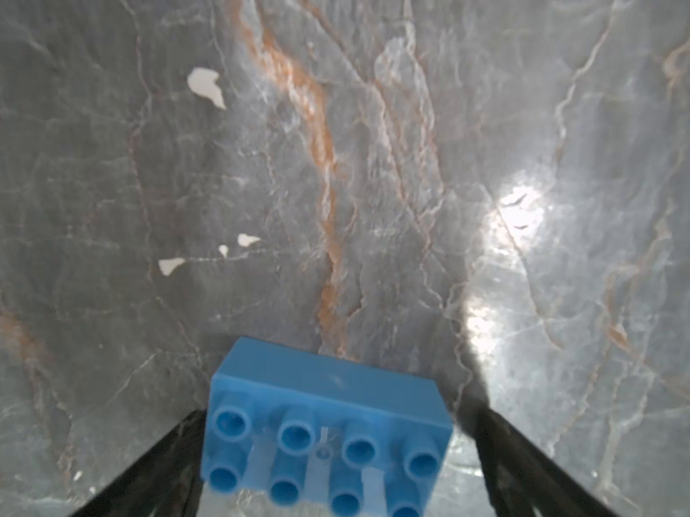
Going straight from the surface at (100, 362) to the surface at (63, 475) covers 4.9 cm.
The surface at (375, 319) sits 8.9 cm from the camera.
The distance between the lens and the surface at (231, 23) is 7.2 cm.
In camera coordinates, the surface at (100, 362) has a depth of 9.5 cm.
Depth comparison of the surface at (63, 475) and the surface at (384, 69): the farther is the surface at (63, 475).
